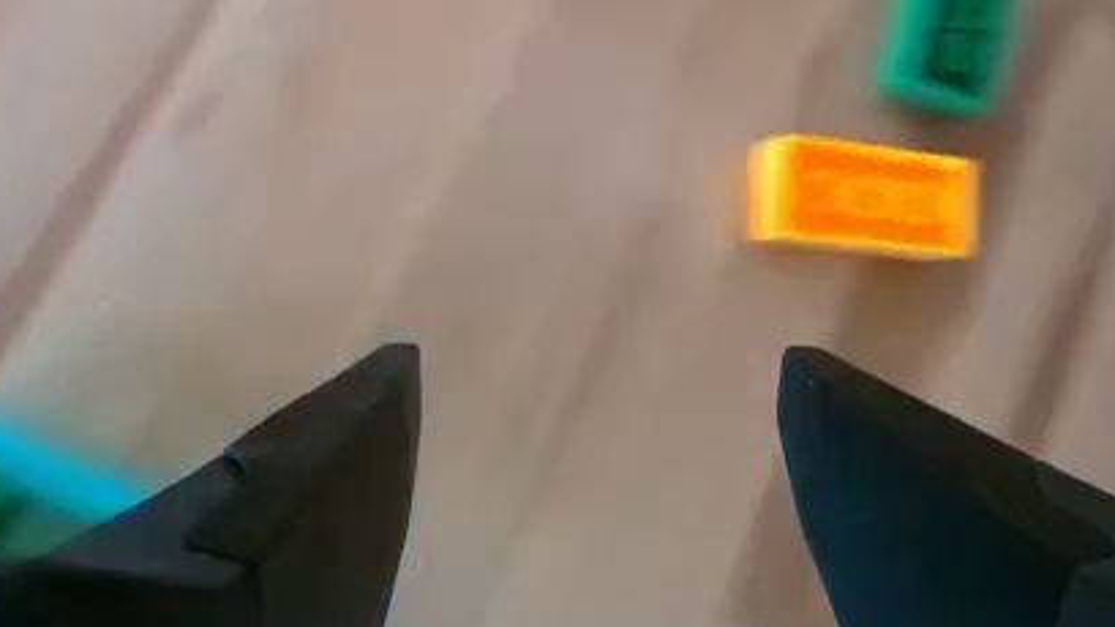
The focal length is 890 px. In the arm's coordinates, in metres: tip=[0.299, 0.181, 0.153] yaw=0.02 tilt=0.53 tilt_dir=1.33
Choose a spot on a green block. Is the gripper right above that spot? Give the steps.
Green block: at (955, 20)
Where the gripper would land: (490, 387)
Gap right in the picture ≈ 0.155 m
Gap up in the picture ≈ 0.121 m
Picture right, in the arm's axes = (cos(yaw), sin(yaw)) = (cos(0.02), sin(0.02)) = (1.000, 0.020)
Picture up, in the arm's axes = (-sin(yaw), cos(yaw)) = (-0.020, 1.000)
Move = gap right × picture right + gap up × picture up = 0.155 × (1.000, 0.020) + 0.121 × (-0.020, 1.000) = (0.153, 0.124) m
Target = tip + move = (0.299, 0.181) + (0.153, 0.124) = (0.452, 0.305) m
Distance to move = √(0.153² + 0.124²) = 0.197 m
Lined up (within 0.02 m)? 0.197 ≥ 0.02, so no
